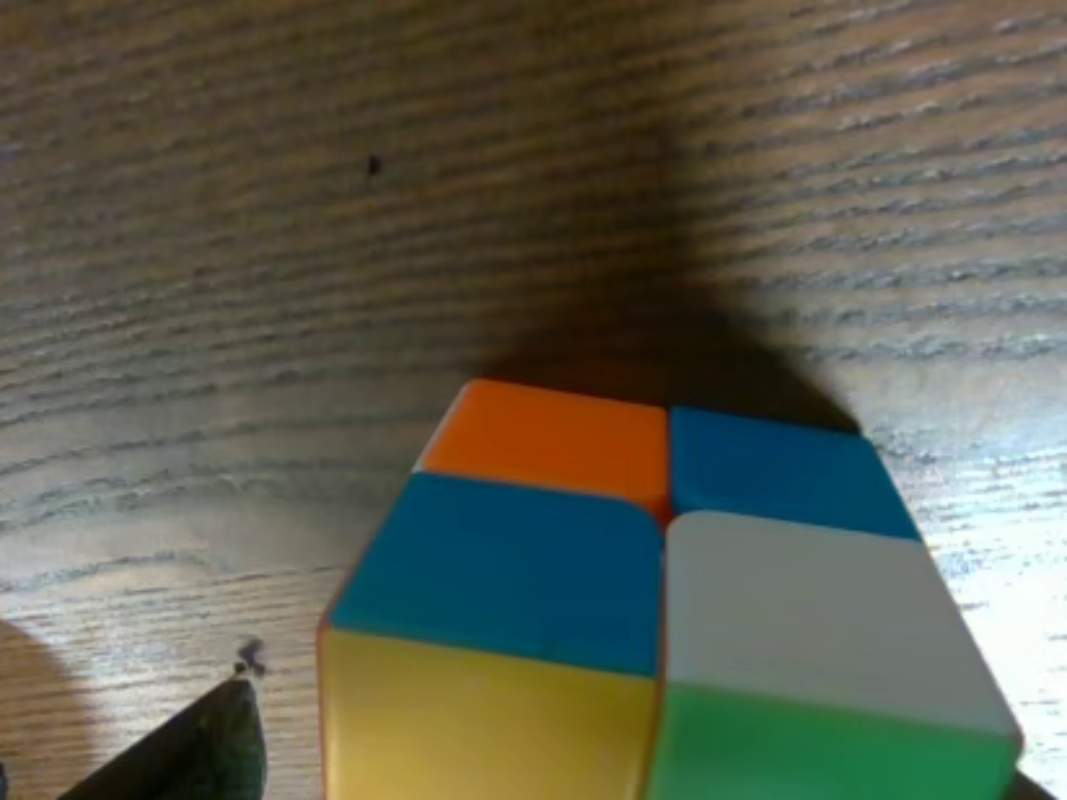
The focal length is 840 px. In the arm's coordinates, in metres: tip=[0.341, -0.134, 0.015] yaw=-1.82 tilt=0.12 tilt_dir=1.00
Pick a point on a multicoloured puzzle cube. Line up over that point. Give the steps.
Multicoloured puzzle cube: pixel (664, 697)
Where the gripper would land: (554, 596)
Error right in the picture ≈ 0.012 m
Error up in the picture ≈ 0.025 m (measured parallel to the ground, though from here the point appears below the landing spot)
Picture right, in the arm's axes = (cos(yaw), sin(yaw)) = (cos(-1.82), sin(-1.82)) = (-0.247, -0.969)
Picture up, in the arm's axes = (-sin(yaw), cos(yaw)) = (0.969, -0.247)
Move = error right · picture right + error up · picture up = 0.012 · (-0.247, -0.969) + 0.025 · (0.969, -0.247) = (0.021, -0.018) m
Target = tip + move = (0.341, -0.134) + (0.021, -0.018) = (0.362, -0.152) m
Length of the move = √(0.021² + (-0.018)²) = 0.028 m
Lined up before moving (within 0.02 m)? 0.028 ≥ 0.02, so no
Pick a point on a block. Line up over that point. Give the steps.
Block: pixel (527, 436)
Where the gripper would land: (554, 596)
Error right in the picture ≈ -0.003 m
Error up in the picture ≈ 0.030 m
Picture right, in the arm's axes = (cos(yaw), sin(yaw)) = (cos(-1.82), sin(-1.82)) = (-0.247, -0.969)
Picture up, in the arm's axes = (-sin(yaw), cos(yaw)) = (0.969, -0.247)
Move = error right · picture right + error up · picture up = -0.003 · (-0.247, -0.969) + 0.030 · (0.969, -0.247) = (0.030, -0.005) m
Target = tip + move = (0.341, -0.134) + (0.030, -0.005) = (0.371, -0.139) m
Length of the move = √(0.030² + (-0.005)²) = 0.030 m
Lined up before moving (within 0.02 m)? 0.030 ≥ 0.02, so no
